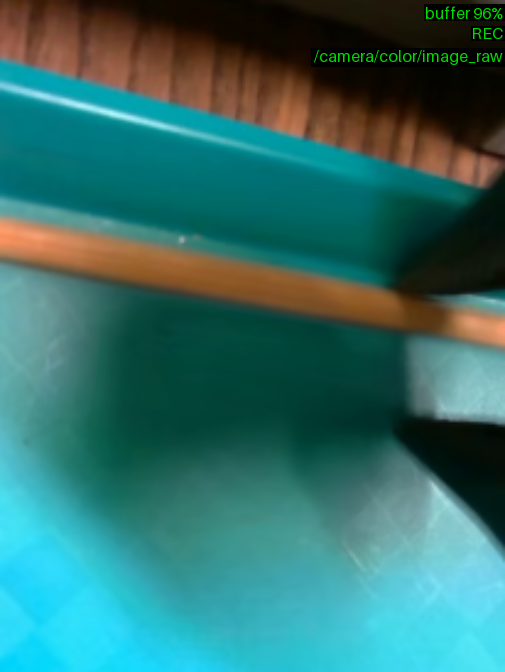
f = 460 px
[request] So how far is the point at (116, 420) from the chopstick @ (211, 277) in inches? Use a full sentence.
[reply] In the real scene, the point at (116, 420) and the chopstick @ (211, 277) are separated by 1.2 inches, point to point.
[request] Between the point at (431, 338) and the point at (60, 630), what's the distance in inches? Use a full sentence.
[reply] A string stretched from the point at (431, 338) to the point at (60, 630) would measure 3.6 inches.
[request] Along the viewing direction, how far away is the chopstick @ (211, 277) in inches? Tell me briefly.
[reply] The chopstick @ (211, 277) lies at roughly 3.4 inches from the camera.
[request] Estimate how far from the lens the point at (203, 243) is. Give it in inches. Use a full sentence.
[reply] The z-distance from the camera to the point at (203, 243) is 3.6 inches.
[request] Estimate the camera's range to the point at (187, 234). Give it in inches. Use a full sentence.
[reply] Seen from the camera, the point at (187, 234) lies at a depth of 3.6 inches.
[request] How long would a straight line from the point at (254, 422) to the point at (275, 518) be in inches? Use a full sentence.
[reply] Going straight from the point at (254, 422) to the point at (275, 518) covers 0.8 inches.
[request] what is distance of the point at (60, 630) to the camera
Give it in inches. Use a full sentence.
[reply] Along the camera's viewing axis, the point at (60, 630) is 3.0 inches out.
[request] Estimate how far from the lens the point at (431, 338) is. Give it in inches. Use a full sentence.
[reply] Along the camera's viewing axis, the point at (431, 338) is 3.8 inches out.
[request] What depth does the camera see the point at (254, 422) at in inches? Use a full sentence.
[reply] Along the camera's viewing axis, the point at (254, 422) is 3.4 inches out.
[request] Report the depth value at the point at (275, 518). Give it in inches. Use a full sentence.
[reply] In this image, the depth of the point at (275, 518) is roughly 3.5 inches.
